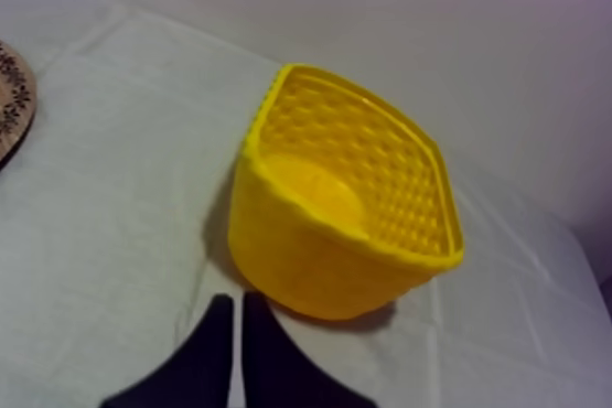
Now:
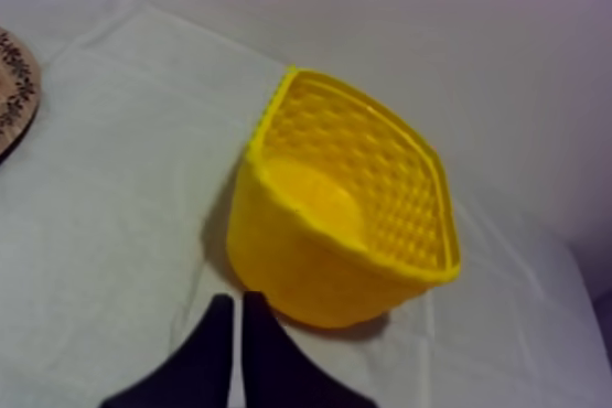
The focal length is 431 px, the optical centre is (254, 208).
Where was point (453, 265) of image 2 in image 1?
[456, 250]
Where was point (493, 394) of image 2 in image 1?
[503, 380]
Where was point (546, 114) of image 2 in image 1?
[542, 99]
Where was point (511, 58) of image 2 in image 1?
[504, 45]
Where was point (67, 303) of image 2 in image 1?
[71, 306]
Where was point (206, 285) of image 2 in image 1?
[209, 283]
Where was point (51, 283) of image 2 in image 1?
[54, 287]
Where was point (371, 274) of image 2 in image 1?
[373, 262]
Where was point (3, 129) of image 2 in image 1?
[1, 137]
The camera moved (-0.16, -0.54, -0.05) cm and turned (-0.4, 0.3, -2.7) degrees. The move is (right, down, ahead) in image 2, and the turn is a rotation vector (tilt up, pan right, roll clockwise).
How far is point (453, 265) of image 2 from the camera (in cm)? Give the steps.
Same point in image 1: (456, 250)
Lens distortion: too large to triangulate
Estimated depth ~ 29.1 cm
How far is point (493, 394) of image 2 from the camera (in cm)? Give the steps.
Same point in image 1: (503, 380)
Lens distortion: too large to triangulate
Estimated depth ~ 35.8 cm
